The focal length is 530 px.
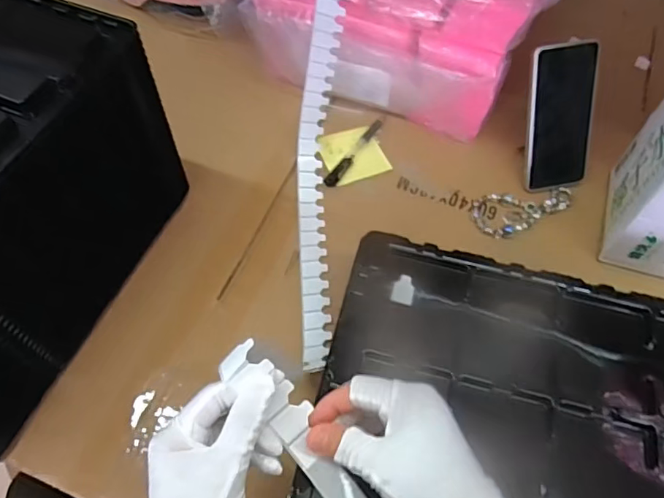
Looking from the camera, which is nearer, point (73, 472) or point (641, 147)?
point (73, 472)

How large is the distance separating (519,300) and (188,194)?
38.5 centimetres

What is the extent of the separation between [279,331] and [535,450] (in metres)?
0.26

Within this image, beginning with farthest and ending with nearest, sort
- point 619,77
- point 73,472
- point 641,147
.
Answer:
point 619,77 → point 641,147 → point 73,472

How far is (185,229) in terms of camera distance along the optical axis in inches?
23.46

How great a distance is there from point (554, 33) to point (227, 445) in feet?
2.69

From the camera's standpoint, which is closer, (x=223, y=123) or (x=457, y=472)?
(x=457, y=472)

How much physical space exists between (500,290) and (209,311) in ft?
0.95

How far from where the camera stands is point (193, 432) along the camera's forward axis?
1.050 ft

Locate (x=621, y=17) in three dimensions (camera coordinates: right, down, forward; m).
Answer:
(0.456, -0.366, 0.822)

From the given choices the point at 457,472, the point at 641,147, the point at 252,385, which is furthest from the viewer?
the point at 641,147

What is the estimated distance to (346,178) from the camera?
25.16 inches

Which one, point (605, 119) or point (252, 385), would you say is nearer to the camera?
point (252, 385)

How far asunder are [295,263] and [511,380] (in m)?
0.25

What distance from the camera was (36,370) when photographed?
1.540 ft

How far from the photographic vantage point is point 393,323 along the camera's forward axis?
472 millimetres

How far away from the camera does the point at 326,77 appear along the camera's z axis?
22.48 inches

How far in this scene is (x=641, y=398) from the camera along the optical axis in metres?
0.43

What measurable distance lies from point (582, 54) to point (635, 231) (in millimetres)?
269

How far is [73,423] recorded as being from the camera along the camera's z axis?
48.3cm

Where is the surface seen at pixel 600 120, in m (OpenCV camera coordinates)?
(0.364, -0.175, 0.709)

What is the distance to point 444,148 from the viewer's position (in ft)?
2.19

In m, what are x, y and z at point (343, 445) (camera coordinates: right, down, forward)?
(0.007, 0.121, 0.325)
